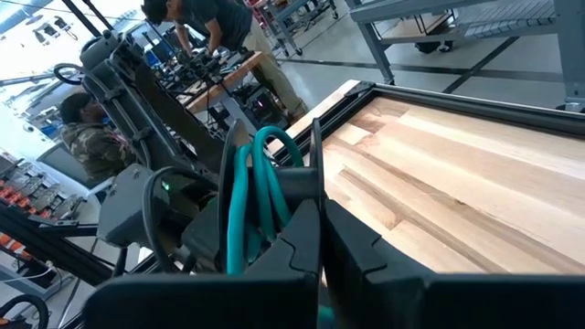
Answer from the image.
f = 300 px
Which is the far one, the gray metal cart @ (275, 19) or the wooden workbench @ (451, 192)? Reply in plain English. The gray metal cart is more distant.
